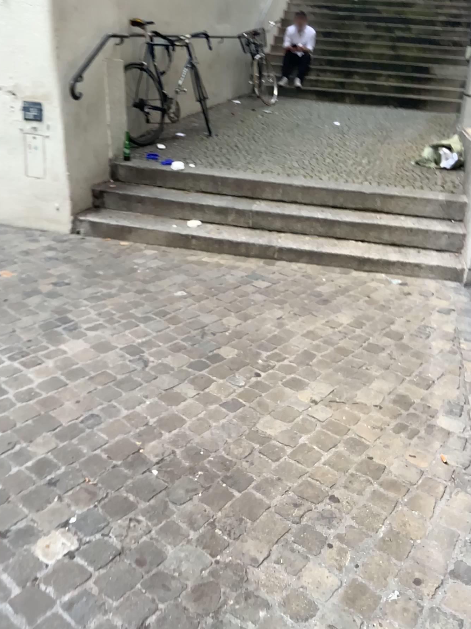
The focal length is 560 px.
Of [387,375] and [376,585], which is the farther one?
[387,375]

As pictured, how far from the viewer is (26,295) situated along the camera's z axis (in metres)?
3.01

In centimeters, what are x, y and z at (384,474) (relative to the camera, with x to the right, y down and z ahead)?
(49, 53, 186)

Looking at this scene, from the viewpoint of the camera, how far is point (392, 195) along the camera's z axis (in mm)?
3963

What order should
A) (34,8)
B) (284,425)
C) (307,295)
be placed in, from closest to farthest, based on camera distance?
(284,425) → (307,295) → (34,8)

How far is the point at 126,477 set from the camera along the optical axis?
1782 mm

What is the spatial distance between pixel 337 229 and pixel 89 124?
1963mm

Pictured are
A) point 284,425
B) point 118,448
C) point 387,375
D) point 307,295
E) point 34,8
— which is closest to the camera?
point 118,448

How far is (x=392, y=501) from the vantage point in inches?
68.7

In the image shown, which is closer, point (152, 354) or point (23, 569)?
point (23, 569)

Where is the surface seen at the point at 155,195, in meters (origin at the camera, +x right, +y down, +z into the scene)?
(-0.60, -0.90, 4.22)

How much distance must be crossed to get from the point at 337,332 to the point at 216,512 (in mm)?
1340

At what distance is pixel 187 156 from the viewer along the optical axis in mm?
4756

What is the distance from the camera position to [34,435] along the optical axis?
1.95 m

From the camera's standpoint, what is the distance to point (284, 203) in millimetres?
4115

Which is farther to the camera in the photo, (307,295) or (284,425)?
(307,295)

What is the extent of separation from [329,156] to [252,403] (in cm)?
333

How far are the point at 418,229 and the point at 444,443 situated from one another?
214cm

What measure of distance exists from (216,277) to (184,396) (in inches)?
49.6

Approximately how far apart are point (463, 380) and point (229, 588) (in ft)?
4.94

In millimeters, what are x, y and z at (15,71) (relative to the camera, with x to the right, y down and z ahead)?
(-1439, -1588, 3646)

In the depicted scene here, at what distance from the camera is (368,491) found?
1784 millimetres

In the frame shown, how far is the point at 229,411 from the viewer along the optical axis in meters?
2.15
